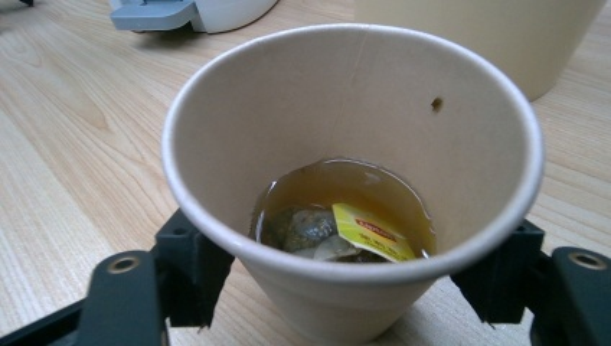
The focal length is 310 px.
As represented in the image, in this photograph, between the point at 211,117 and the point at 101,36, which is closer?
the point at 211,117

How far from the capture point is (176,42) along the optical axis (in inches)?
11.18

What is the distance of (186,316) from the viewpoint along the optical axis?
7.2 cm

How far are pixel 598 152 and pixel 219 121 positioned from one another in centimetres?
18.4

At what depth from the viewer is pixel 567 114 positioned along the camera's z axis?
175 mm

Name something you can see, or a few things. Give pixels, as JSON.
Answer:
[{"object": "teabag", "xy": [339, 234]}, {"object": "paper cup", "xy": [353, 179]}]

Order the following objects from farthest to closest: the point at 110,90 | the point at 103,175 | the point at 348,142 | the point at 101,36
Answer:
the point at 101,36 > the point at 110,90 > the point at 103,175 > the point at 348,142

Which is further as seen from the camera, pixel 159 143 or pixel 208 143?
pixel 159 143

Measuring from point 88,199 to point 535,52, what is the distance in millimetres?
241

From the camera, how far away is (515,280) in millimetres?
67

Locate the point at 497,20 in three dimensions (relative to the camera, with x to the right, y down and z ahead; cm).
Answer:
(8.9, -7.0, 14.3)

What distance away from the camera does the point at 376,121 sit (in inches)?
3.77

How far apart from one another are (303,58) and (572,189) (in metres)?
0.140

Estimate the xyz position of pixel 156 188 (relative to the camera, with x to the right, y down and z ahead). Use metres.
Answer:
(-0.079, 0.008, 0.166)

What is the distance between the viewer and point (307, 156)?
0.106 metres

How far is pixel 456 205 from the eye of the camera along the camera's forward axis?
0.078 m

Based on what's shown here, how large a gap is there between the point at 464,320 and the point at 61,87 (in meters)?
0.312

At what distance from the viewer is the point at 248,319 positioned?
0.385 ft
